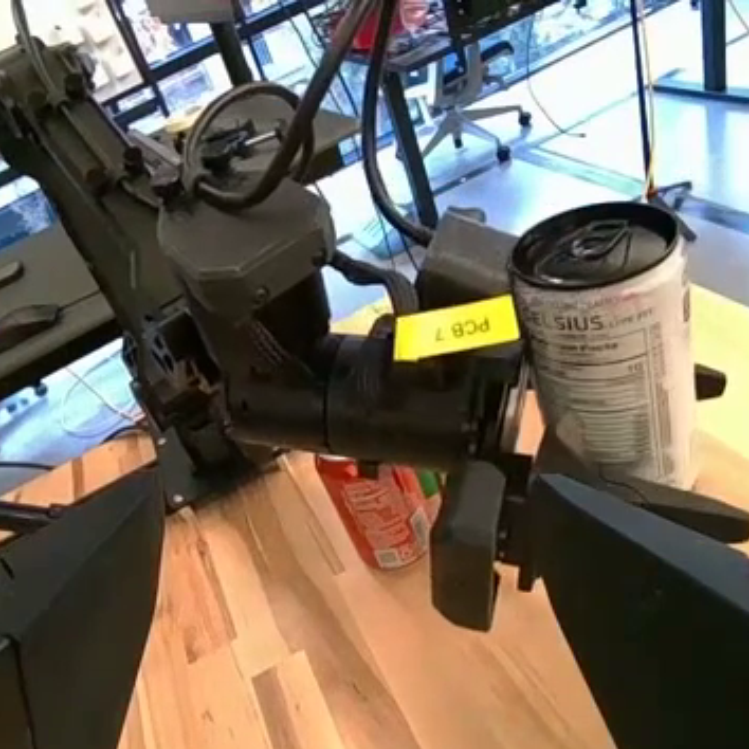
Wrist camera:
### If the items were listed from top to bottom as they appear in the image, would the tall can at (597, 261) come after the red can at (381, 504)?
No

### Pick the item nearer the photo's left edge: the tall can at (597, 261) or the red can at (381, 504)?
The red can

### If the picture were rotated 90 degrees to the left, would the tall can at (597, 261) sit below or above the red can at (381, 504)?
Above

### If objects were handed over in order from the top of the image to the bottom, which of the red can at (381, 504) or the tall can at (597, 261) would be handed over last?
The red can

